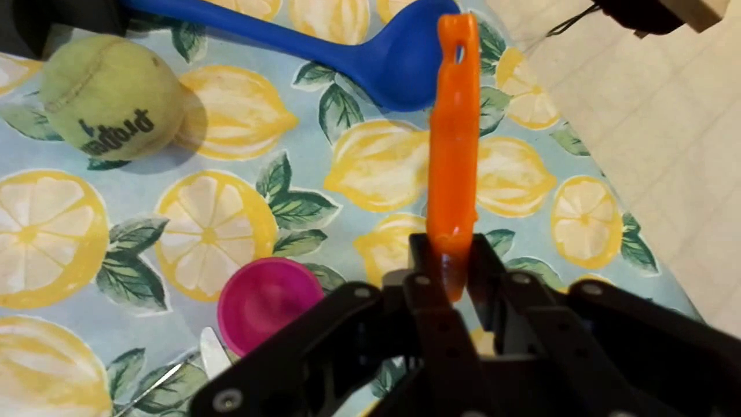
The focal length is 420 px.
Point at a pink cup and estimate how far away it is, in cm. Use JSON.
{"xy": [271, 301], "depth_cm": 25.0}
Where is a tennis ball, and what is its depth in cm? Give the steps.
Pixel: (113, 98)
Edge pixels: (83, 150), (139, 45)
Size in the image = √((139 - 83)² + (150 - 45)²) = 119 px
True size ≈ 6.1 cm
Depth = focal length · true size / size in the image = 420 · 6.1 / 119 = 21.5 cm
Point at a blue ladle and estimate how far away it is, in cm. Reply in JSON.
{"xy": [400, 67], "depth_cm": 31.1}
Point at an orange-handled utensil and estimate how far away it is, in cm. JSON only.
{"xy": [454, 150], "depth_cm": 14.9}
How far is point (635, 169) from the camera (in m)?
1.410
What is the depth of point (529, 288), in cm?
12.3
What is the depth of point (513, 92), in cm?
35.8
